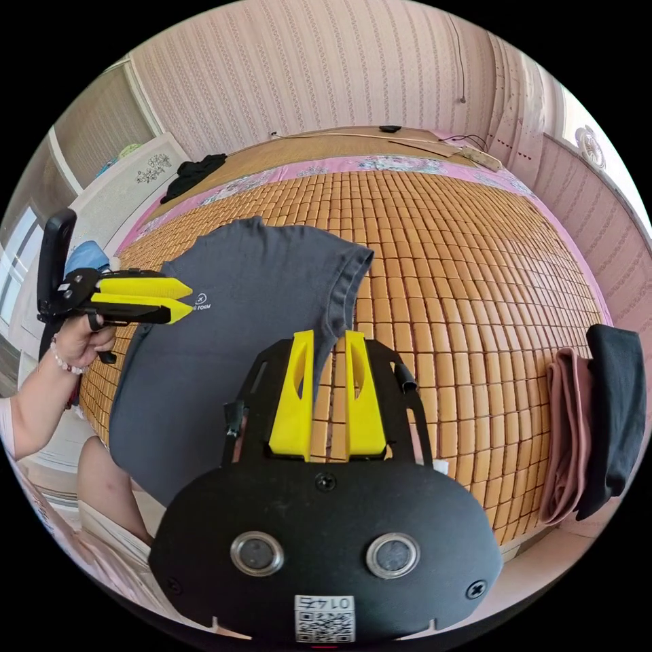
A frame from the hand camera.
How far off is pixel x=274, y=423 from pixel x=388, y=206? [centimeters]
38.0cm
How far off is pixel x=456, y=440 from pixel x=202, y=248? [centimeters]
52.2cm
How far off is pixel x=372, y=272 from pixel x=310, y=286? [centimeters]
8.3cm
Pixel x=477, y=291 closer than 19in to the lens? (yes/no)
yes
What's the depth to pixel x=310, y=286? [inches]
9.5in
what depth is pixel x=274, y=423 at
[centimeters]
6.5cm
